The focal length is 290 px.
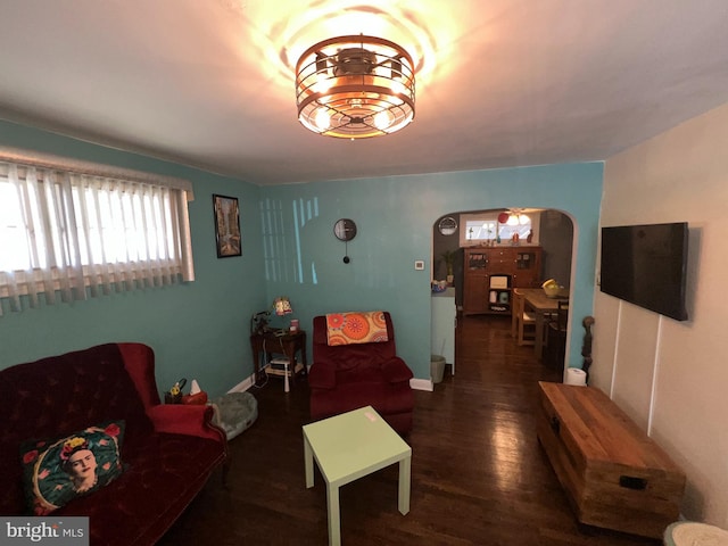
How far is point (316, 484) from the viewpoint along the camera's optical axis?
79.0 inches

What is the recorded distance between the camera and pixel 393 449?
1726 millimetres

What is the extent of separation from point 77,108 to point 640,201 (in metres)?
3.42

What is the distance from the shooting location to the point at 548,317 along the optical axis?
159 inches

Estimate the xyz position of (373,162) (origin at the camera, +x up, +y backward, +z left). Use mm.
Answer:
(953, -2516, -83)

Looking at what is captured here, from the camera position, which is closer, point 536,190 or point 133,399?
point 133,399

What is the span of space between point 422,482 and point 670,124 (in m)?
2.72

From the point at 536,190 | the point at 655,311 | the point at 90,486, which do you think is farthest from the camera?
the point at 536,190

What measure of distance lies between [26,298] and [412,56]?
232 cm

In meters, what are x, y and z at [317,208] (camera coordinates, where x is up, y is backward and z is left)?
(0.74, -3.39, 0.53)

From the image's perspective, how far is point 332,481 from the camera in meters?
1.51

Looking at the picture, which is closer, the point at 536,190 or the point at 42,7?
the point at 42,7

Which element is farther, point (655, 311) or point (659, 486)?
point (655, 311)

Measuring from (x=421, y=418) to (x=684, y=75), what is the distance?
2.78 m

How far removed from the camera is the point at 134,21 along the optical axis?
2.78 feet

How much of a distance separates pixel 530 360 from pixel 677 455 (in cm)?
231

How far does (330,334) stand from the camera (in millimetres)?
2928

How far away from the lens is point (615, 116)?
161 cm

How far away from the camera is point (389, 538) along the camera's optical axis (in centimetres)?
163

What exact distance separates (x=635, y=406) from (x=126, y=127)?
3.75 metres

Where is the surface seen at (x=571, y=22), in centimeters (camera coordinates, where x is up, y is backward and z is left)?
(75, -88, -62)

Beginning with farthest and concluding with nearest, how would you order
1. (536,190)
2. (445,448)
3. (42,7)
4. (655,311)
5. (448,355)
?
(448,355) → (536,190) → (445,448) → (655,311) → (42,7)

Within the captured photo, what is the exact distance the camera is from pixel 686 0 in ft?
2.61
